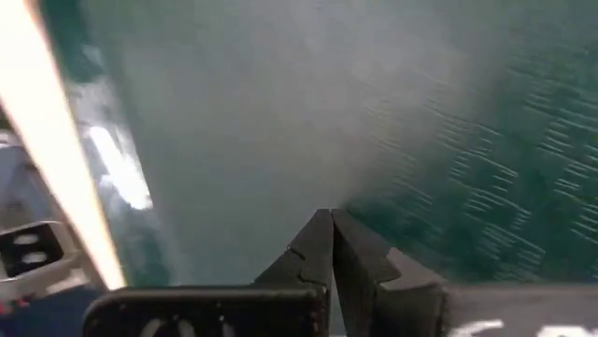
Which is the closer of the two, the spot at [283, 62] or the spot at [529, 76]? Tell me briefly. The nearer one is the spot at [529, 76].
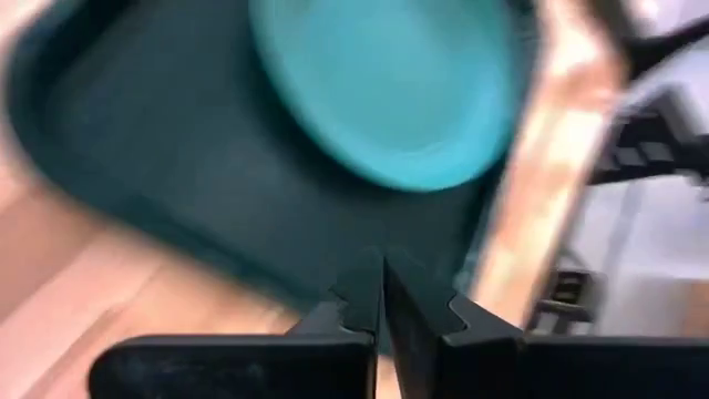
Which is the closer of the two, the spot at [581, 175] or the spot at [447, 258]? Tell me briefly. The nearer one is the spot at [447, 258].
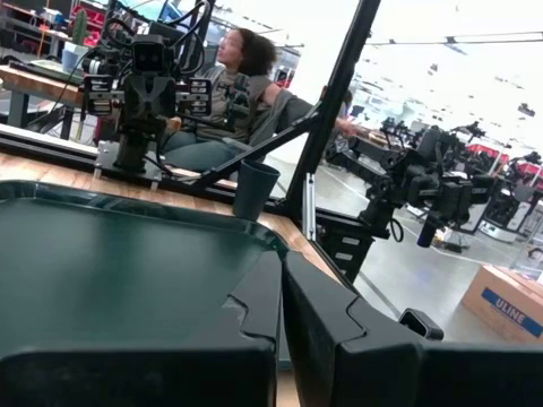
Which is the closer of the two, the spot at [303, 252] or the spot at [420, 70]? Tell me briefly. The nearer one is the spot at [303, 252].
